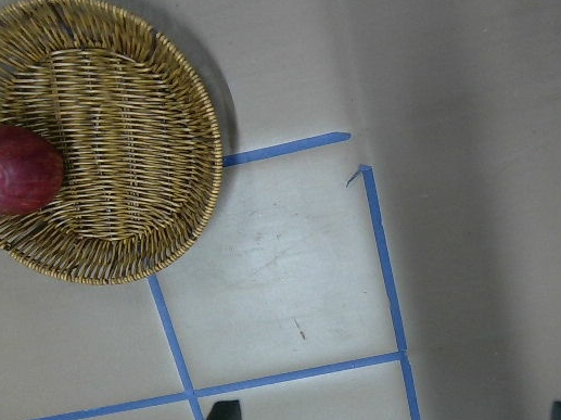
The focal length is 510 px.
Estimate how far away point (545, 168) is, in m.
0.48
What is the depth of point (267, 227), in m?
0.50
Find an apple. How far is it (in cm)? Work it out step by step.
Pixel: (28, 165)
Edge pixels: (28, 129), (28, 212)
Span in the image = 212 - 129 = 83 px
Actual span ≈ 7.2 cm
Depth = focal length * actual span / span in the image = 510 * 7.2 / 83 = 44.2 cm
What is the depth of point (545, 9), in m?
0.44
